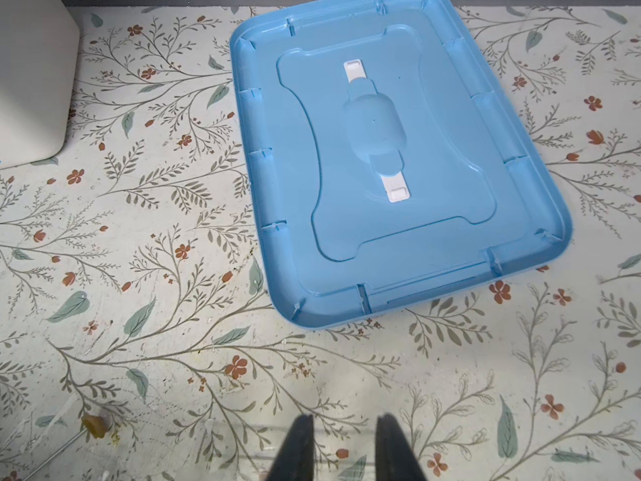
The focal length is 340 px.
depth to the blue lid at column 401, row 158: 303 mm
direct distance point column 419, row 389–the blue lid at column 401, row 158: 182 mm
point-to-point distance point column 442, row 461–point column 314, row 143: 260 mm
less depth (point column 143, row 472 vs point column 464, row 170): Point column 143, row 472
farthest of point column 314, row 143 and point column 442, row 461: Point column 314, row 143
